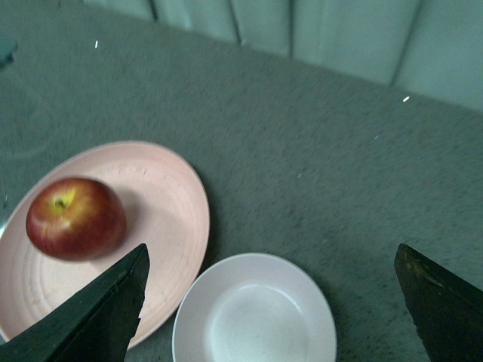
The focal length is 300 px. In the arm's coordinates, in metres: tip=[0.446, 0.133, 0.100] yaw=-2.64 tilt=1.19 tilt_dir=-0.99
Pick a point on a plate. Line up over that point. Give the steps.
Plate: pixel (253, 308)
Going straight down, the gripper lands at: (291, 351)
Offset right in the image ≈ -0.032 m
Offset up in the image ≈ 0.033 m
Image right, in the arm's axes = (cos(yaw), sin(yaw)) = (cos(-2.64), sin(-2.64)) = (-0.877, -0.481)
Image up, in the arm's axes = (-sin(yaw), cos(yaw)) = (0.481, -0.877)
Move = offset right · image right + offset up · image up = -0.032 · (-0.877, -0.481) + 0.033 · (0.481, -0.877) = (0.044, -0.014) m
Goal = tip + move = (0.446, 0.133) + (0.044, -0.014) = (0.490, 0.119) m
Length of the move = √(0.044² + (-0.014)²) = 0.046 m
Lined up before the move (within 0.02 m)? 0.046 ≥ 0.02, so no
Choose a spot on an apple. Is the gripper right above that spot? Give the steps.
Apple: pixel (76, 222)
Going straight down, the gripper lands at: (291, 351)
Offset right in the image ≈ -0.182 m
Offset up in the image ≈ 0.092 m
Image right, in the arm's axes = (cos(yaw), sin(yaw)) = (cos(-2.64), sin(-2.64)) = (-0.877, -0.481)
Image up, in the arm's axes = (-sin(yaw), cos(yaw)) = (0.481, -0.877)
Move = offset right · image right + offset up · image up = -0.182 · (-0.877, -0.481) + 0.092 · (0.481, -0.877) = (0.204, 0.007) m
Goal = tip + move = (0.446, 0.133) + (0.204, 0.007) = (0.650, 0.140) m
Length of the move = √(0.204² + 0.007²) = 0.204 m
Lined up (within 0.02 m)? 0.204 ≥ 0.02, so no
